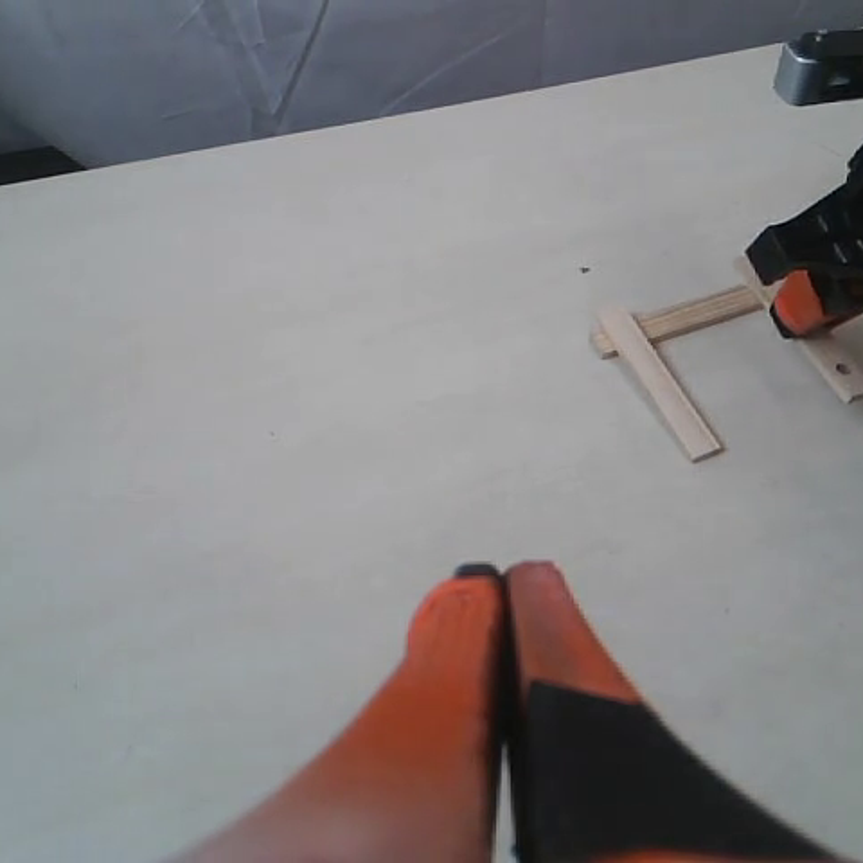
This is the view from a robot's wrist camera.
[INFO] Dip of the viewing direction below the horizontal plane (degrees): 54°
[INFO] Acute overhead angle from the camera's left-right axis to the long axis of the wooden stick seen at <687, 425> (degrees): 67°
